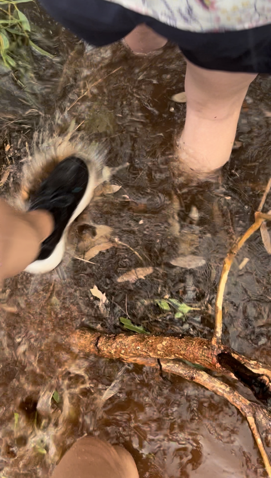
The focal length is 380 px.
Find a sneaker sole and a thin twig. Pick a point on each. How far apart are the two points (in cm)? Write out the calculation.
Sneaker sole: pixel (62, 241), depth ≈ 81.3 cm
Thin twig: pixel (91, 87), depth ≈ 84.0 cm
Difference in the image plane ≈ 34.6 cm
Depth difference = 84.0 − 81.3 = 2.7 cm
Straight-line distance = √(difference in the image plane² + depth difference²) = √(34.6² + 2.7²) = 34.7 cm
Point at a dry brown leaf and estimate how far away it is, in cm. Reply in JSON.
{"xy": [135, 274], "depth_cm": 79.7}
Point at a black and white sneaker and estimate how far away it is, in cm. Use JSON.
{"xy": [61, 207], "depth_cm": 81.6}
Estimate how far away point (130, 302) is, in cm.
79.8
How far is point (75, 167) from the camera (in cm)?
85.2
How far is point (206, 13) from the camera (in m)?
0.448
